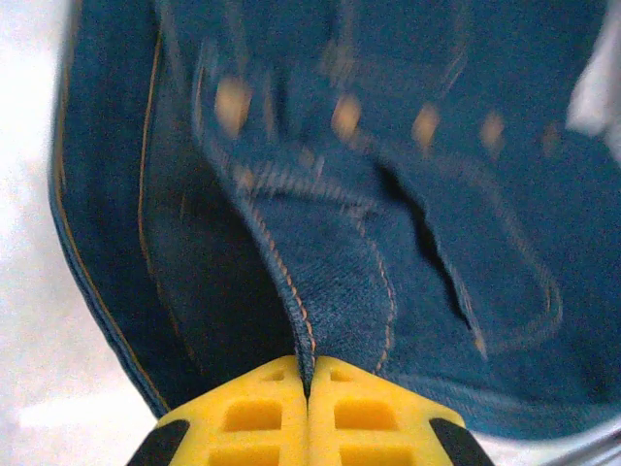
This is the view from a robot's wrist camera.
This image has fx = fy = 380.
> How far away does point (31, 151) sit from the point where this was shot?
~6.7 inches.
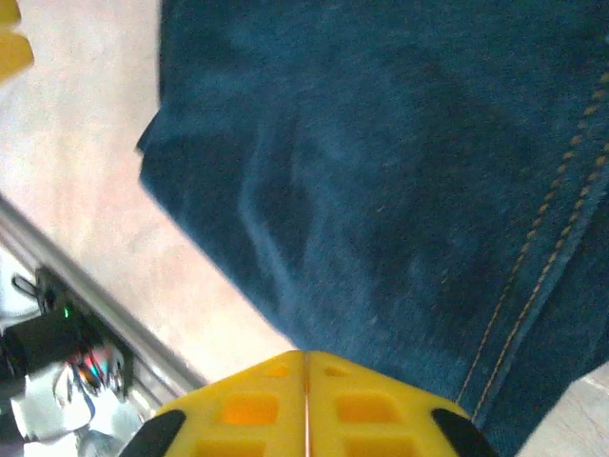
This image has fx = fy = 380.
> How far away does point (180, 248) sit from the point where this was shot?
~11.1 inches.
